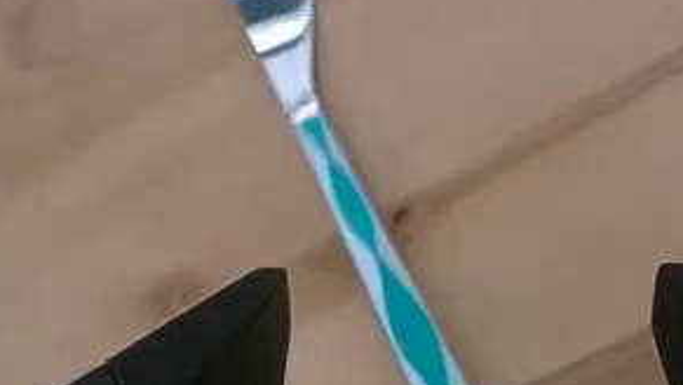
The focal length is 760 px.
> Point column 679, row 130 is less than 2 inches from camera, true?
no
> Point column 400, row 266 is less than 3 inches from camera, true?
no
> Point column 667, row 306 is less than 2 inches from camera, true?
no
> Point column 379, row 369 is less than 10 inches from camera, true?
yes
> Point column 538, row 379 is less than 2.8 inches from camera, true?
no
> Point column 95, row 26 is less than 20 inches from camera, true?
yes
